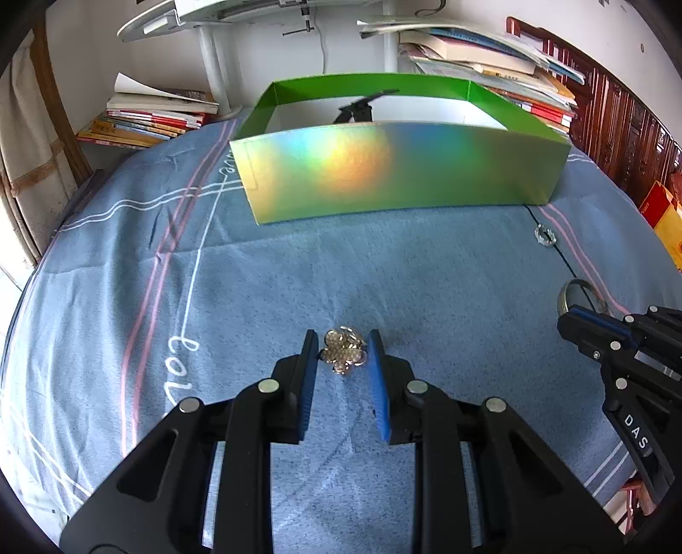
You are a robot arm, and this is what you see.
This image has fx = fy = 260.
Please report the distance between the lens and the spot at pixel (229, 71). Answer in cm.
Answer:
41 centimetres
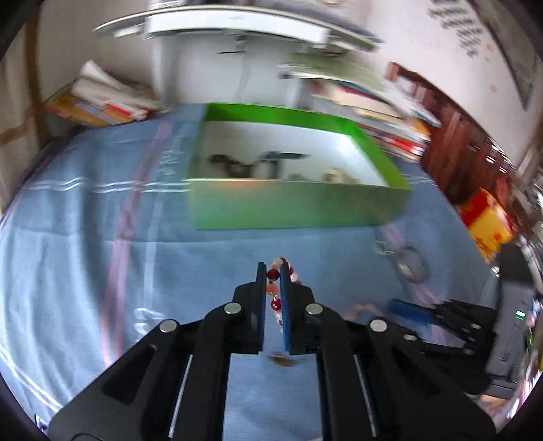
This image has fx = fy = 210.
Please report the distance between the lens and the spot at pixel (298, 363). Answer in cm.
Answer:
15 centimetres
